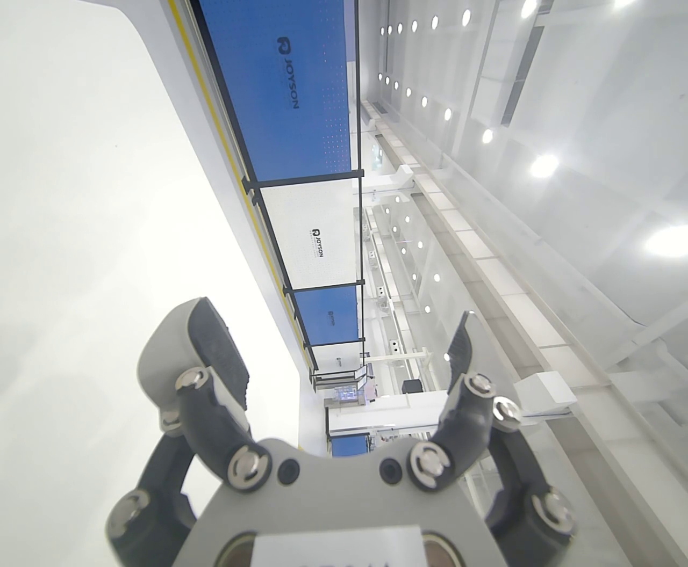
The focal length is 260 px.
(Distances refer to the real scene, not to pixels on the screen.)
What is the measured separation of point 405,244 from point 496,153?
3637mm

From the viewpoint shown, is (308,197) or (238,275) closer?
(238,275)

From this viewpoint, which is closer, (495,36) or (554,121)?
(554,121)

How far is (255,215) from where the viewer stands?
2.140 metres

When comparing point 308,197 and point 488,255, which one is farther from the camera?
point 488,255

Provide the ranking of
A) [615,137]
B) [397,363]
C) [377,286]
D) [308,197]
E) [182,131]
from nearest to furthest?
[182,131] < [308,197] < [615,137] < [397,363] < [377,286]

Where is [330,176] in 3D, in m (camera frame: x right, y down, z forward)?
(-0.087, -1.055, 2.066)

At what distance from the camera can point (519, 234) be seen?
14.850 ft

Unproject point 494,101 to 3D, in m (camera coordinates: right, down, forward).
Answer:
(2.987, -3.877, 4.647)

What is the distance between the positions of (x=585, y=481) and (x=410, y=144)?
9085mm

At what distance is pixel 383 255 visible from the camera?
8319 mm

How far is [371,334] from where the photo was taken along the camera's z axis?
6981mm

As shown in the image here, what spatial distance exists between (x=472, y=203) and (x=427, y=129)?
10.278 ft

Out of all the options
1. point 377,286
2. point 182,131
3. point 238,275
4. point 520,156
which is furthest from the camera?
point 377,286

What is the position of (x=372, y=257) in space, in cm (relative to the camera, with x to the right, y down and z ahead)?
(108.6, -141.9, 820.5)

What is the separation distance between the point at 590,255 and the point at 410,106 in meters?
7.153

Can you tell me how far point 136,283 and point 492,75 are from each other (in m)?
6.918

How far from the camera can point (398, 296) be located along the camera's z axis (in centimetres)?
771.8

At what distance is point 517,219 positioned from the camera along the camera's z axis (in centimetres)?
450.0

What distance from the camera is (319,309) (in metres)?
3.063

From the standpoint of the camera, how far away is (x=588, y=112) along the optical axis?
10.329 feet

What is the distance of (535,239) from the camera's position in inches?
166.45

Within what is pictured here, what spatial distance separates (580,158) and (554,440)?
4170 millimetres
